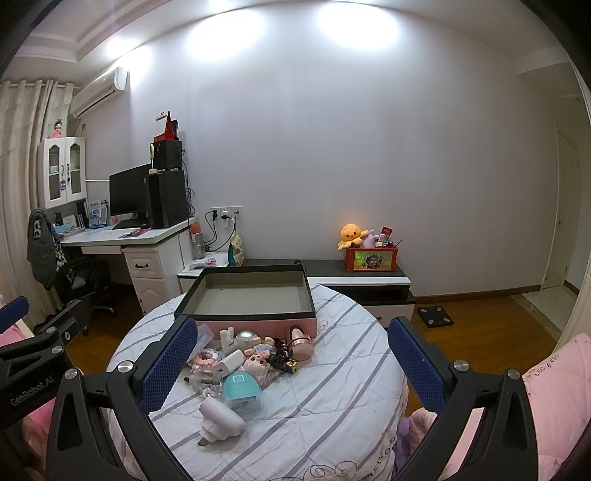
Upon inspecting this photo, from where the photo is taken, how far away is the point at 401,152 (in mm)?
1339

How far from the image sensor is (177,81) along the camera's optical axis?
1261 millimetres

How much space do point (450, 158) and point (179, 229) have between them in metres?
2.03

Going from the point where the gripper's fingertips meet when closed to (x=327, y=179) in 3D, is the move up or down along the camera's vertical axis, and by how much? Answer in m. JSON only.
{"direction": "up", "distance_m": 0.531}

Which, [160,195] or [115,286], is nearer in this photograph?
[160,195]

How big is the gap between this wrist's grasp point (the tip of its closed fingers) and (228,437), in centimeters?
23.5

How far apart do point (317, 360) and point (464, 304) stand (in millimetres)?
1970

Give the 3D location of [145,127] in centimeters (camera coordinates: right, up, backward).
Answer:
(-121.4, 104.9, -140.0)

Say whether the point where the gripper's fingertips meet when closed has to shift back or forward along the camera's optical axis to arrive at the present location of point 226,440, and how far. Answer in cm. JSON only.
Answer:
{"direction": "forward", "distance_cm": 8.3}

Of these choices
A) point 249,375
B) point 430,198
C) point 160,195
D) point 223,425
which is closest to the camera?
point 223,425

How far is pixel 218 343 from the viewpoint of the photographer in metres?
0.40

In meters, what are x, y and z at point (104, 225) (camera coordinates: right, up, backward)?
(-1.821, 0.271, -1.657)

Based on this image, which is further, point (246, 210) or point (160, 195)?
point (246, 210)

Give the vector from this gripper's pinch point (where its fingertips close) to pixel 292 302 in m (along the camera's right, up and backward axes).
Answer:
(0.003, -0.080, -0.415)

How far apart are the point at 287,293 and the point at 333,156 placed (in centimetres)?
114.3

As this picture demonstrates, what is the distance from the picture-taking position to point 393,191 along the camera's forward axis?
1437 mm

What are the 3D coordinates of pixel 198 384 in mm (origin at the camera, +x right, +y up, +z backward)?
(-145, -205, -295)

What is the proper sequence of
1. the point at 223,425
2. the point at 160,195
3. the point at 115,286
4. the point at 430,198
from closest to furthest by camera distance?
1. the point at 223,425
2. the point at 160,195
3. the point at 430,198
4. the point at 115,286

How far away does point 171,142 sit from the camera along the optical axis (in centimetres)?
123.9

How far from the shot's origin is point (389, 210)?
4.870 ft

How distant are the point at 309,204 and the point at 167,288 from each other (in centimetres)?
107.5

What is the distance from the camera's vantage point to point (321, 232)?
5.174ft

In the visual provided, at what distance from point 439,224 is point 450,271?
0.44 meters

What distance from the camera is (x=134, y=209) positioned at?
147.0cm

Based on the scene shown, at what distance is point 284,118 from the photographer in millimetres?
1341

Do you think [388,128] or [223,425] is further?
[388,128]

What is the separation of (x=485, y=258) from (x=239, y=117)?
92.10 inches
